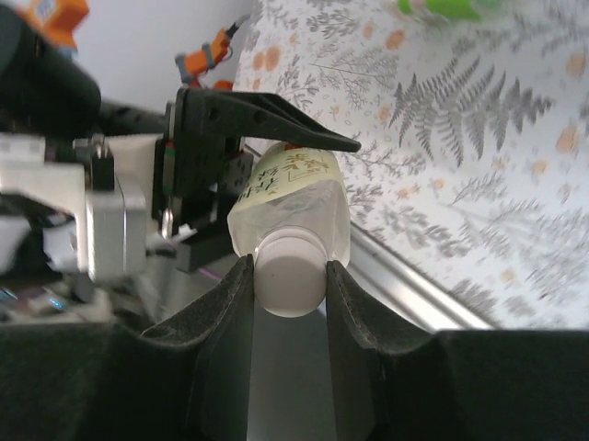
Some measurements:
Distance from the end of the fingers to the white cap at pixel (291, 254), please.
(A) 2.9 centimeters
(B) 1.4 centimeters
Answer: B
